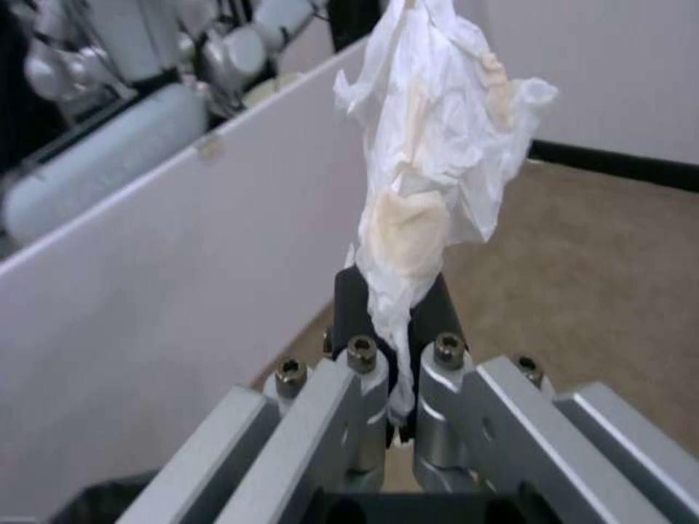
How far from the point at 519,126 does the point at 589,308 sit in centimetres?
76.4

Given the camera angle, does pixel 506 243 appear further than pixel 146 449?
Yes

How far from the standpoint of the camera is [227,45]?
0.84 m

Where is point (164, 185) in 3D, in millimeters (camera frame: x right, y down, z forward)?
(-304, -91, 575)

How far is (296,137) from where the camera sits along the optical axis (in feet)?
2.35

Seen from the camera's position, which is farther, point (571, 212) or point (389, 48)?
point (571, 212)

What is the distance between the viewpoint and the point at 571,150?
40.08 inches

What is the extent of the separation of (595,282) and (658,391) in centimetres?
21.7

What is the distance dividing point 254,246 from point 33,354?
1.162ft

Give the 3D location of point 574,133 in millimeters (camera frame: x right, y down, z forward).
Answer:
(635, -270, 1002)

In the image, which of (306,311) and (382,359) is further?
(306,311)

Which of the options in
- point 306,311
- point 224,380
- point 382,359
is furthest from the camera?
point 306,311

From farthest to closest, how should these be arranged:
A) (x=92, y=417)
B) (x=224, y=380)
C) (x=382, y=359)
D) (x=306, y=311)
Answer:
(x=306, y=311) → (x=224, y=380) → (x=92, y=417) → (x=382, y=359)

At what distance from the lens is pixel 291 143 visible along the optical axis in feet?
2.33

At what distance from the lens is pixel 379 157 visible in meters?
0.11

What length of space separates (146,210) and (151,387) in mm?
240

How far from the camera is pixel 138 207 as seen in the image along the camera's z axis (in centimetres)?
55.5

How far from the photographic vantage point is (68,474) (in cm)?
56.7

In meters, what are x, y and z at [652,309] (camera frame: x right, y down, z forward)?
(0.589, 0.074, 0.685)

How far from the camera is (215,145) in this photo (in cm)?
61.6

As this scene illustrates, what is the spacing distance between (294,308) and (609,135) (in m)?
0.89

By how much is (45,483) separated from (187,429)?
0.691ft

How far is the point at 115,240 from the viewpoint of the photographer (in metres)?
0.54
